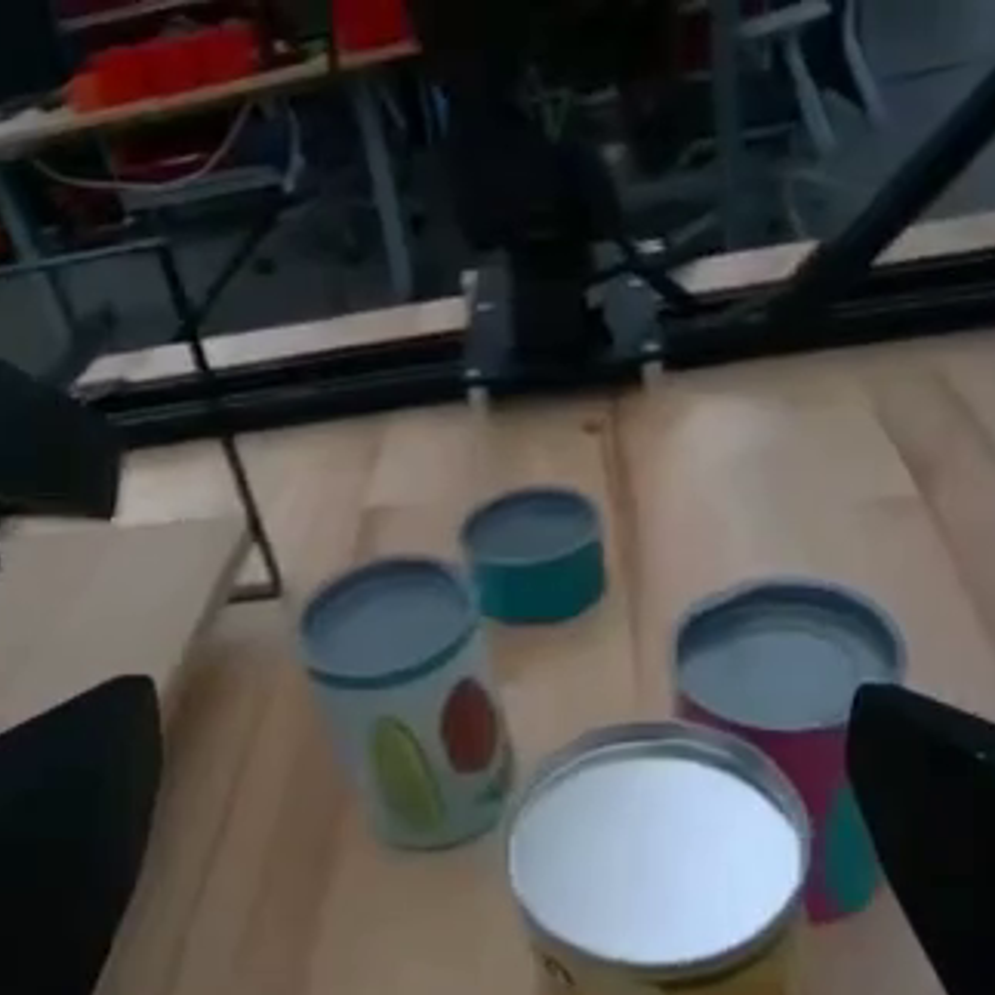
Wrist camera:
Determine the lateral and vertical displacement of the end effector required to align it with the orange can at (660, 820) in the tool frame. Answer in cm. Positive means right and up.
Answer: (4.0, -7.5)
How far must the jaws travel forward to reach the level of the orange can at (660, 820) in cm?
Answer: 9.5
